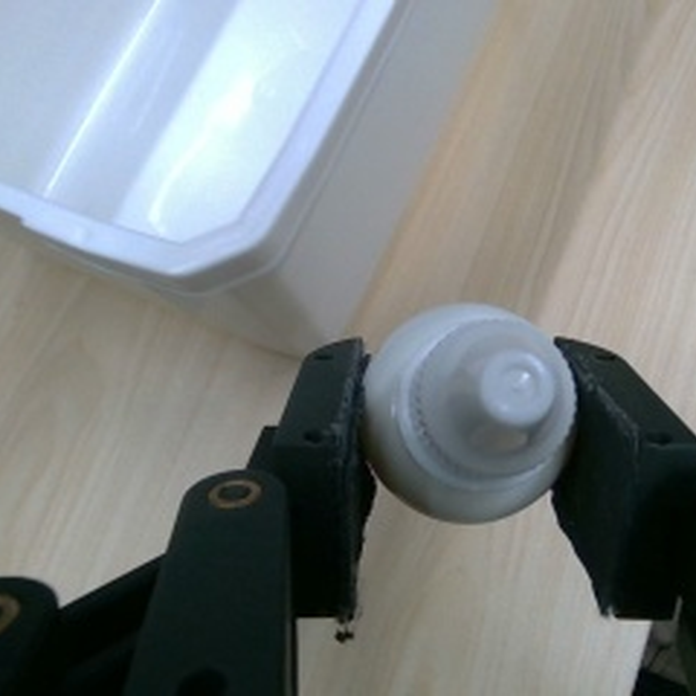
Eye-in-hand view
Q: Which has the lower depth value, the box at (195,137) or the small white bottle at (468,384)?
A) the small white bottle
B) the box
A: A
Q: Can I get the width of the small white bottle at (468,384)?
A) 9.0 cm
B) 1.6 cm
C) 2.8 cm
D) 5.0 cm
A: C
